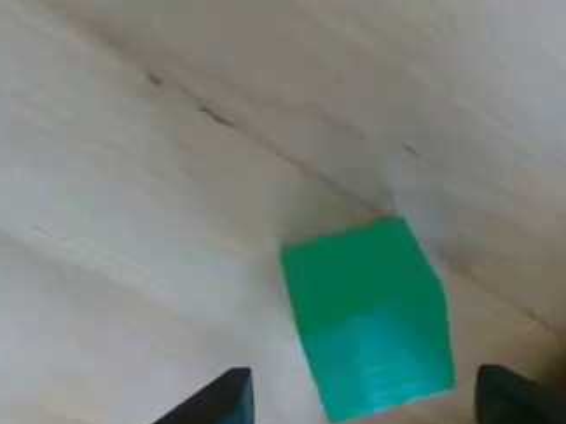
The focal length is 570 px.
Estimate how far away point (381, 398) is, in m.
0.127
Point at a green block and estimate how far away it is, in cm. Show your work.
Pixel: (365, 292)
Endpoints: (348, 233), (398, 404)
Apparent size = sqrt((398 - 348)**2 + (404 - 233)**2) = 178 px
True size ~ 4.1 cm
Depth = focal length * true size / apparent size = 570 * 4.1 / 178 = 13.1 cm
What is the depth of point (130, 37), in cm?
10.6
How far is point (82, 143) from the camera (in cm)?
11.6
